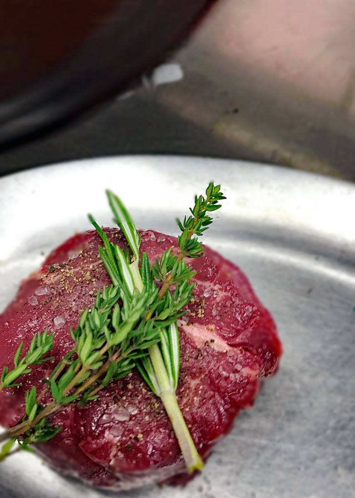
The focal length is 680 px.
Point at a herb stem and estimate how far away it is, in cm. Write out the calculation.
Location: (181, 431)
Edges: (165, 391), (196, 469)
Size in pixels = √((196 − 165)² + (469 − 391)²) = 84 px
Real size ≈ 2.7 cm
Distance from the camera = focal length × real size ÷ size in pixels = 680 × 2.7 ÷ 84 = 21.9 cm
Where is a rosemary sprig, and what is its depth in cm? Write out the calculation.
Location: (169, 276)
Edges: (110, 191), (190, 470)
Size in pixels = √((190 − 110)² + (470 − 191)²) = 290 px
Real size ≈ 9.3 cm
Distance from the camera = focal length × real size ÷ size in pixels = 680 × 9.3 ÷ 290 = 21.8 cm
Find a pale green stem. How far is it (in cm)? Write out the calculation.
Location: (169, 395)
Edges: (129, 265), (192, 471)
Size in pixels = √((192 − 129)² + (471 − 265)²) = 215 px
Real size ≈ 7.0 cm
Distance from the camera = focal length × real size ÷ size in pixels = 680 × 7.0 ÷ 215 = 22.1 cm
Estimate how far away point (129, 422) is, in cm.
22.7
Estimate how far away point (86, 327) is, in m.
0.20
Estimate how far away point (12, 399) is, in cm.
22.6
